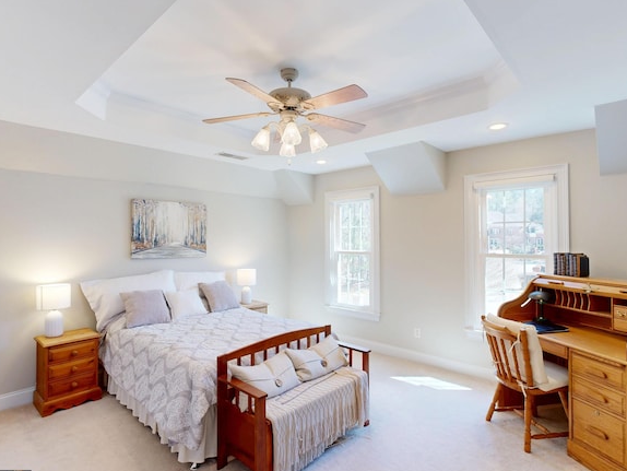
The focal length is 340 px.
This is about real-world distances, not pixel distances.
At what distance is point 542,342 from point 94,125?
402 cm

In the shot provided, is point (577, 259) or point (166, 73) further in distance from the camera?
point (577, 259)

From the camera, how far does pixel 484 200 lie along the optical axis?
380cm

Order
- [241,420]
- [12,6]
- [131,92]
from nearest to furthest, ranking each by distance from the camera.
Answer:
[12,6], [241,420], [131,92]

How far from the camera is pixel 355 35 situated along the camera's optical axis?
204cm

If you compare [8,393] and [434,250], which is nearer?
[8,393]

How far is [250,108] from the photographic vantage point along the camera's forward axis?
3079 mm

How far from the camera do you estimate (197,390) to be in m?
2.23

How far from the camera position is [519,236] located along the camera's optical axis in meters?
3.61

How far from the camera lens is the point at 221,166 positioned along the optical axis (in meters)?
4.48

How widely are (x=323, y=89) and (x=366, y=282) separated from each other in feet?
9.40

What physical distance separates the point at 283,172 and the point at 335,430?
3498mm

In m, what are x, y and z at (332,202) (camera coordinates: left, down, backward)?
(-0.28, -0.49, -5.13)

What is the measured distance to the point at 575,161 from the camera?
3.22 metres

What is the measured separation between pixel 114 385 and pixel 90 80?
2687 mm

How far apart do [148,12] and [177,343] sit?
2.28 meters

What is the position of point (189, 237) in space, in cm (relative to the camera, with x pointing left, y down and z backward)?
(162, 3, -442)

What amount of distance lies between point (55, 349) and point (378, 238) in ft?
12.0

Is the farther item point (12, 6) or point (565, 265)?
point (565, 265)

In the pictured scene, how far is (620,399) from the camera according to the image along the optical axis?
2152 mm

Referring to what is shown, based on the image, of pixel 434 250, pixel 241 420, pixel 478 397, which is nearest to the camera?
pixel 241 420

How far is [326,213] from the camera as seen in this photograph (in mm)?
5187

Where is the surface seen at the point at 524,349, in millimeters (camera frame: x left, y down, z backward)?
(-1450, 781, -2427)
